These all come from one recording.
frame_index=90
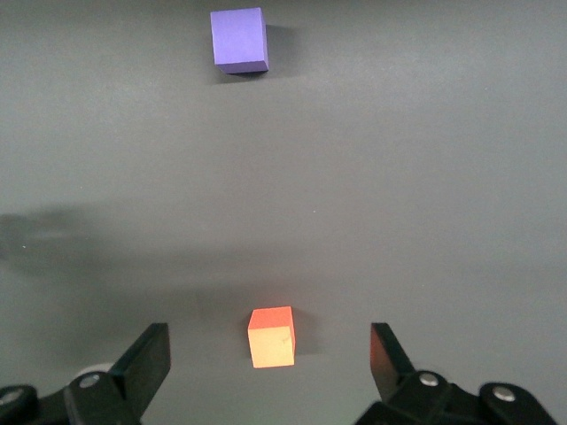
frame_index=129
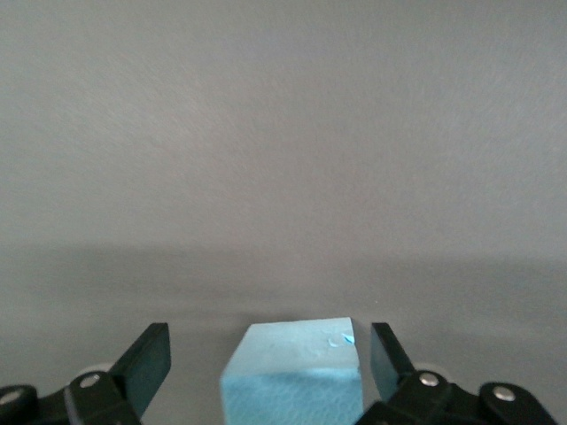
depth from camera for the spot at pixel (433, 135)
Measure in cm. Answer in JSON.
{"value_cm": 18.6}
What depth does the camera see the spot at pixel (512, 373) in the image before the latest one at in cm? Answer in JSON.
{"value_cm": 54.9}
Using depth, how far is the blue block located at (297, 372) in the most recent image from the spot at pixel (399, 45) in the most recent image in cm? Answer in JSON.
{"value_cm": 17.2}
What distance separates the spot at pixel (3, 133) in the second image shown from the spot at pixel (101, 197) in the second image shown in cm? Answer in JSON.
{"value_cm": 7.0}
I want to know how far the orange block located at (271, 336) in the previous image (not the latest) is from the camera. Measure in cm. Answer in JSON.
{"value_cm": 48.8}
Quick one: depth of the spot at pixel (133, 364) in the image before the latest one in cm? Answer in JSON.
{"value_cm": 11.7}
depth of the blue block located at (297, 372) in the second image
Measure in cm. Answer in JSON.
{"value_cm": 13.5}
